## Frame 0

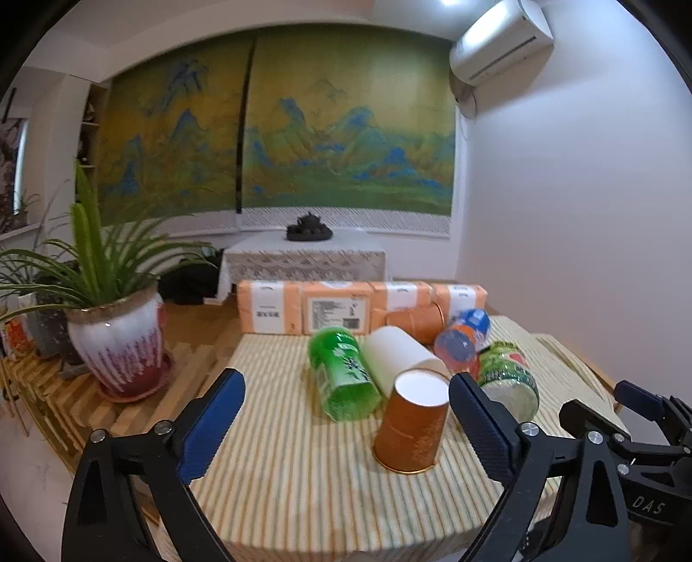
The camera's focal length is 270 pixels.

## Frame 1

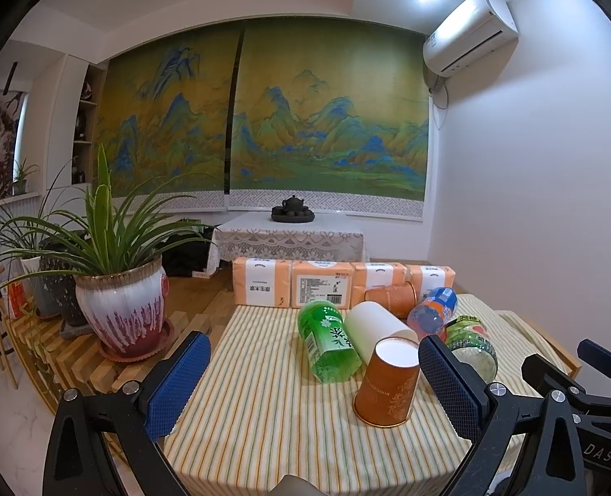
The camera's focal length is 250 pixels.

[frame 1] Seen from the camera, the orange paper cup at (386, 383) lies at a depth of 0.204 m.
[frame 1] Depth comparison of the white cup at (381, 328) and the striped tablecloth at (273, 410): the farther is the white cup.
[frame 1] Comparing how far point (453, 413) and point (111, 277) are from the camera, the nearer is point (453, 413).
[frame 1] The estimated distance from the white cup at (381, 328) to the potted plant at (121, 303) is 0.335 m.
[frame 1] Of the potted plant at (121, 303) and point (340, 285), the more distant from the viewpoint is point (340, 285).
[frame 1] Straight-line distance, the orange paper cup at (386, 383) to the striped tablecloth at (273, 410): 0.128 m.
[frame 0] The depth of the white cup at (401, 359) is 0.276 m.
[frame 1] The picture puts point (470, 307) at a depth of 0.458 m.
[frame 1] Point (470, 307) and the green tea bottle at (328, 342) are 0.381 m apart.
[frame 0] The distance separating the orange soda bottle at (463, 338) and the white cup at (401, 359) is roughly 0.126 m.
